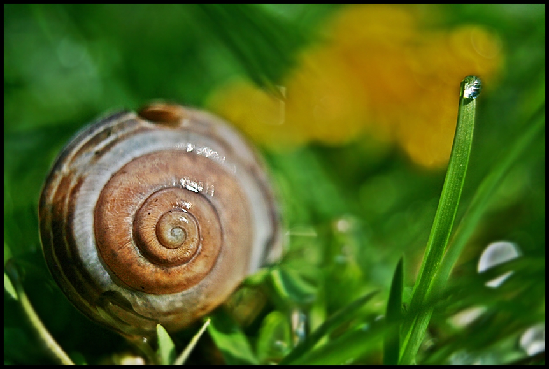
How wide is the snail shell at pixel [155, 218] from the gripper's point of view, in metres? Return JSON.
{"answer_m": 0.021}

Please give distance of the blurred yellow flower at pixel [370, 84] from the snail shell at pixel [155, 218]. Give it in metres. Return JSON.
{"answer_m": 0.043}

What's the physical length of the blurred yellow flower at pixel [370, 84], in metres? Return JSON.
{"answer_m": 0.037}

